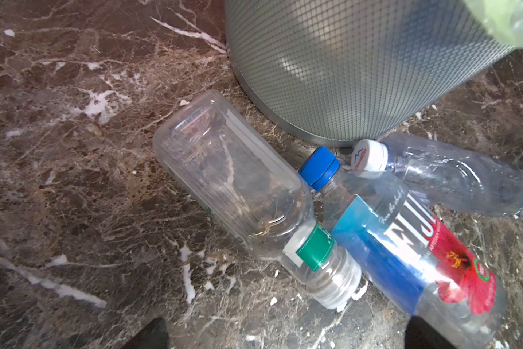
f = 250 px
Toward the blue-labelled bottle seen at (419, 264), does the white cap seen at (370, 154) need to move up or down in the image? down
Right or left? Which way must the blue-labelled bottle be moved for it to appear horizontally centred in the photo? left
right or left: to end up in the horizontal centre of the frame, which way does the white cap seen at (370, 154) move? left
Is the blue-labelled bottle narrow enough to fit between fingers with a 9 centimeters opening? yes
